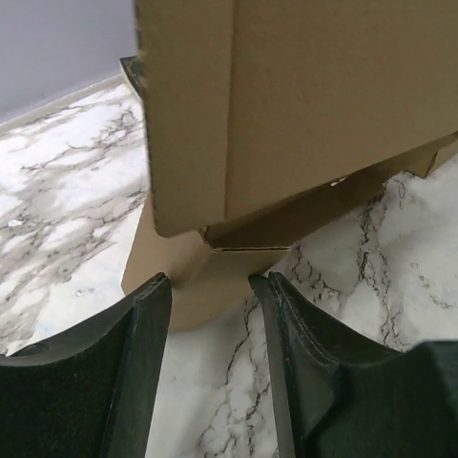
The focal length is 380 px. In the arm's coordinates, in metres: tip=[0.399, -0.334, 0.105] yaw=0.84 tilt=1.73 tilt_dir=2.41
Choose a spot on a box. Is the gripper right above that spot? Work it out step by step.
Box: pixel (265, 93)
Going straight down, the gripper lands at: (216, 280)
Offset right in the picture ≈ 0.013 m
Offset up in the picture ≈ -0.016 m (measured in the arm's xy plane; from this camera angle, the point appears above the landing spot)
Picture right, in the arm's axes = (cos(yaw), sin(yaw)) = (cos(0.84), sin(0.84)) = (0.667, 0.745)
Picture up, in the arm's axes = (-sin(yaw), cos(yaw)) = (-0.745, 0.667)
Move = offset right * picture right + offset up * picture up = 0.013 * (0.667, 0.745) + (-0.016) * (-0.745, 0.667) = (0.021, -0.001) m
New position = tip + move = (0.399, -0.334) + (0.021, -0.001) = (0.420, -0.335) m
Distance to move = sqrt(0.021^2 + (-0.001)^2) = 0.021 m
Lined up (within 0.02 m)? 0.021 >= 0.02, so no
